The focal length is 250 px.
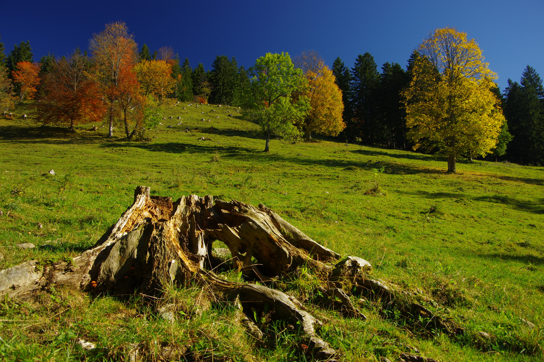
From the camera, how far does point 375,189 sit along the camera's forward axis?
17.7m

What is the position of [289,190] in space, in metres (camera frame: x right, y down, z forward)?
(1.14, 0.63, 16.67)

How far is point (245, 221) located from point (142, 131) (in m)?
35.0

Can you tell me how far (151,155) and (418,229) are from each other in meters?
25.7

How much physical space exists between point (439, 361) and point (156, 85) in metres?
47.8

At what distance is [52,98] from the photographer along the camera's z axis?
3419 centimetres

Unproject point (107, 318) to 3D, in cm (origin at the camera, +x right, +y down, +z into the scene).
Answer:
(-195, 164, 300)

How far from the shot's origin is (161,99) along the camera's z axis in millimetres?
42375

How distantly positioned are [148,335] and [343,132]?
63.9 m

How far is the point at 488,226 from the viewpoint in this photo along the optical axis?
12.7 metres

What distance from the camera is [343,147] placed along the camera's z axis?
4197 cm

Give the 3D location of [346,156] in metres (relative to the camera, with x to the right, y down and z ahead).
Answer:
(9.81, -3.20, 33.16)

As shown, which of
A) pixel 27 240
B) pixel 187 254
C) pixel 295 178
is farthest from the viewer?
pixel 295 178

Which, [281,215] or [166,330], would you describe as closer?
[166,330]

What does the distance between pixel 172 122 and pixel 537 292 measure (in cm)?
4770

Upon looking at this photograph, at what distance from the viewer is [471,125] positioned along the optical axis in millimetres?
24781

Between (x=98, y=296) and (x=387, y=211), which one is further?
(x=387, y=211)

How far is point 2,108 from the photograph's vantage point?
38.3 m

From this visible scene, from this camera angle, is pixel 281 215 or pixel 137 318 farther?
pixel 281 215

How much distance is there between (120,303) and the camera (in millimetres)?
3412

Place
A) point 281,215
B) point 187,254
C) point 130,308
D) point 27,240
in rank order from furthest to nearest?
point 281,215, point 27,240, point 187,254, point 130,308

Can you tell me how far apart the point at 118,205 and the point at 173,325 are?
8.34 meters

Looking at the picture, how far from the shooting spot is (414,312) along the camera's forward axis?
13.0 ft
